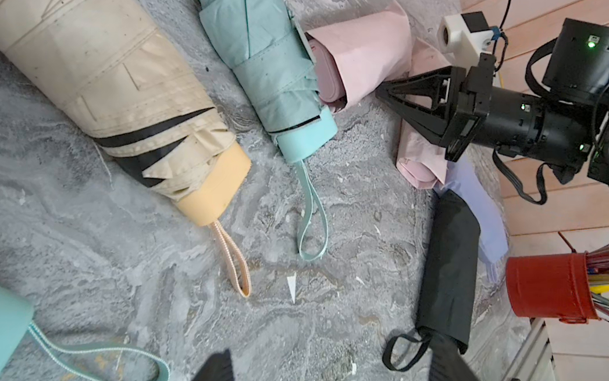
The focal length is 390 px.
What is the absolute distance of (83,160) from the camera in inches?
8.24

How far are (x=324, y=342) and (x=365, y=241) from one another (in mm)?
95

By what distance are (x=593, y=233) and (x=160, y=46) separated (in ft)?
2.507

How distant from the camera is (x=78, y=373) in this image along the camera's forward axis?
0.623 feet

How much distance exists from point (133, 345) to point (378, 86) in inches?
11.62

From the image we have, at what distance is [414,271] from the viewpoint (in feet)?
1.389

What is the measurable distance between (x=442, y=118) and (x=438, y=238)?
14.6cm

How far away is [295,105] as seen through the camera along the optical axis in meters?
0.275

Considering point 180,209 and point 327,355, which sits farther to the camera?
point 327,355

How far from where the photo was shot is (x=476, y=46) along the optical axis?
0.375 meters

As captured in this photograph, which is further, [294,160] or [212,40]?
[294,160]

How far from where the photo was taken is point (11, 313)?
164 millimetres

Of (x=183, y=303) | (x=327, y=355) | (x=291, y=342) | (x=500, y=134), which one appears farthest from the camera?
(x=500, y=134)

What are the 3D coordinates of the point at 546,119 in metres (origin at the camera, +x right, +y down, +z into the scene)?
(0.219, -0.060, 0.334)

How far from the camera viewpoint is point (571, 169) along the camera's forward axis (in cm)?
34.5

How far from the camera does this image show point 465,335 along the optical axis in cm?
39.5

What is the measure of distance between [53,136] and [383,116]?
1.022 ft

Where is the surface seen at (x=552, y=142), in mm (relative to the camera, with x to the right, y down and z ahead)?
(223, -40, 335)

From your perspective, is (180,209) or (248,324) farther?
(248,324)

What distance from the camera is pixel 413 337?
0.404 metres

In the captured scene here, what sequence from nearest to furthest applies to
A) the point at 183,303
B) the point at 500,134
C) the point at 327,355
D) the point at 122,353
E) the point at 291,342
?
the point at 122,353 < the point at 183,303 < the point at 291,342 < the point at 327,355 < the point at 500,134

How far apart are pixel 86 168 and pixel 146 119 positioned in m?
0.044

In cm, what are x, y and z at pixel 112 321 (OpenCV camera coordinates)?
(-9.5, 6.0, 21.2)
